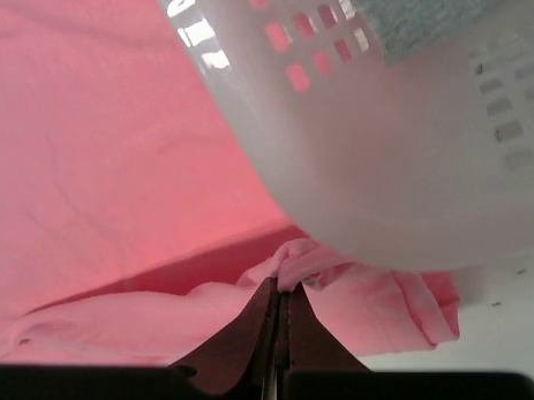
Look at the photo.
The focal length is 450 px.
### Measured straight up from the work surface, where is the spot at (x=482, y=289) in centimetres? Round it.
Around 0 cm

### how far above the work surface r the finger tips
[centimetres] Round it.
Around 8 cm

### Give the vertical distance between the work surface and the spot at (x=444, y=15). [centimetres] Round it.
Around 2 cm

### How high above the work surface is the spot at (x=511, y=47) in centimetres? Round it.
Around 2 cm

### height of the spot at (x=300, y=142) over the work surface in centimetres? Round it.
Around 10 cm

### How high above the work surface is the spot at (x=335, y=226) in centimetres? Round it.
Around 10 cm

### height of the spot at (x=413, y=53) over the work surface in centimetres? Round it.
Around 2 cm

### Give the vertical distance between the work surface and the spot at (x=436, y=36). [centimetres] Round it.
Around 2 cm

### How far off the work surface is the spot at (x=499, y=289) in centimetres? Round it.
Around 0 cm

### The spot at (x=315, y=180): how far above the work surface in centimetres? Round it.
Around 10 cm

